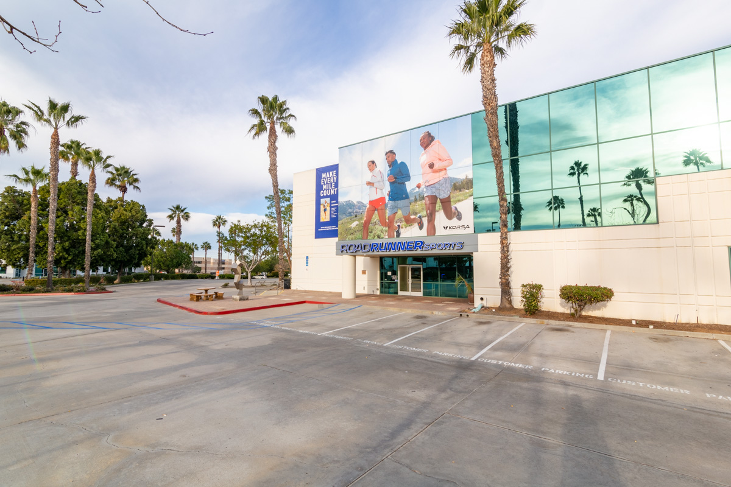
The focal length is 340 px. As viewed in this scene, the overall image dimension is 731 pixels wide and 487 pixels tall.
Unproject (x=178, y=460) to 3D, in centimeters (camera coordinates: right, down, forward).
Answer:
(-224, 259, 405)

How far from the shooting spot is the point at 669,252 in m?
13.9

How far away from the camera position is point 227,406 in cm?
570

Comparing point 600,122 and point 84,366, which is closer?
point 84,366

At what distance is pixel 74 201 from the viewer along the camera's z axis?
39531 mm

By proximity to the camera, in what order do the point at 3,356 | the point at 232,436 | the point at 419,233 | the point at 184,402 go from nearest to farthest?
the point at 232,436 → the point at 184,402 → the point at 3,356 → the point at 419,233

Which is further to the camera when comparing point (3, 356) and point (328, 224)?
point (328, 224)

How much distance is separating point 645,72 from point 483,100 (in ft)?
22.5

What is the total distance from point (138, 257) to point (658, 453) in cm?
5693

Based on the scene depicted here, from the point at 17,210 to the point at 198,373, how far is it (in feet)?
150

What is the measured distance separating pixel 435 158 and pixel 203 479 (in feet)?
67.9

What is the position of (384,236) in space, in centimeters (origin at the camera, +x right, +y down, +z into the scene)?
(137, -50, 2427)

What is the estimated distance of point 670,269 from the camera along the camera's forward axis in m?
13.8

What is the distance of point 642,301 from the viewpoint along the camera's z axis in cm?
1428

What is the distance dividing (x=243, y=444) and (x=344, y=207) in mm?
23992

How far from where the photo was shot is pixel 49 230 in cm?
3036

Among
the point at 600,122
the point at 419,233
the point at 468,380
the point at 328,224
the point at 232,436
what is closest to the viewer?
the point at 232,436

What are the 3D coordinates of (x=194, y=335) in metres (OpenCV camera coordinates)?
(-5.85, 3.15, 11.59)

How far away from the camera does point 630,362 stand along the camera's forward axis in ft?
28.7

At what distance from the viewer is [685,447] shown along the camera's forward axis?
14.9 feet

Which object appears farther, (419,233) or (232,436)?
(419,233)

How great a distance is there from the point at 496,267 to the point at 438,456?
596 inches

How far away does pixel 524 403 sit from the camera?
19.6ft
